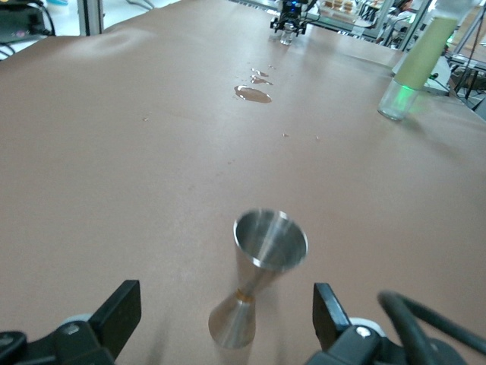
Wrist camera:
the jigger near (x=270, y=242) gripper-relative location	Right 28 mm / up 20 mm / forward 40 mm
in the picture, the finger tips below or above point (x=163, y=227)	Below
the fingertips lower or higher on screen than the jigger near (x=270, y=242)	Lower
